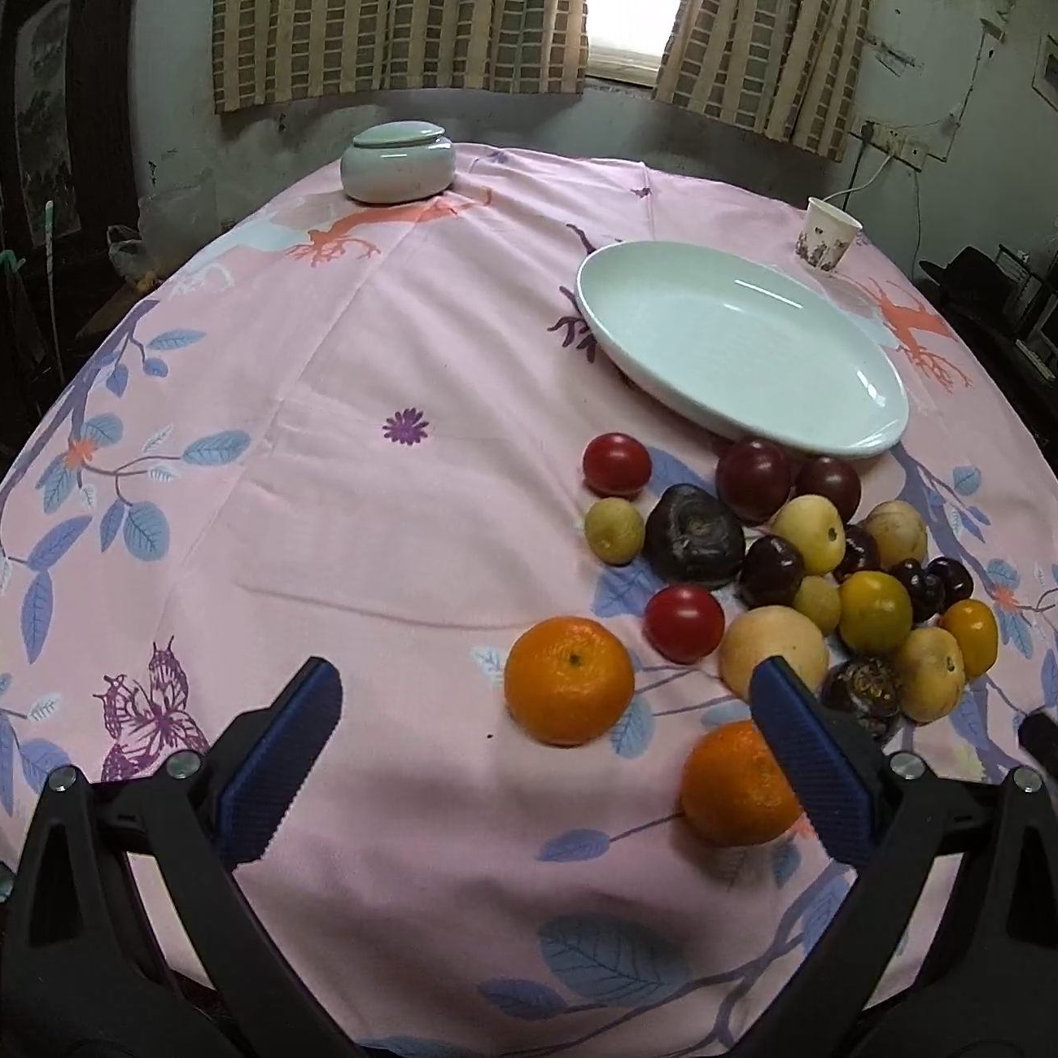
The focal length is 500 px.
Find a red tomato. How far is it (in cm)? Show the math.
Pixel: (681, 618)
Endpoints: (654, 648), (713, 596)
Size in the image = √((713 - 654)² + (648 - 596)²) = 79 px
True size ≈ 3.0 cm
Depth = focal length · true size / size in the image = 500 · 3.0 / 79 = 19.0 cm
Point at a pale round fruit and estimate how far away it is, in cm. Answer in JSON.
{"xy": [762, 633], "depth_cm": 17.7}
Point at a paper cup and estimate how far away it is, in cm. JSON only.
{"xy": [830, 229], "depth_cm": 43.3}
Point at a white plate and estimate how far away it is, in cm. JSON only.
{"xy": [727, 339], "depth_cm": 34.1}
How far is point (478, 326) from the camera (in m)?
0.32
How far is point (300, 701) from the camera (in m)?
0.09
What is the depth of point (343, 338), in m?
0.30
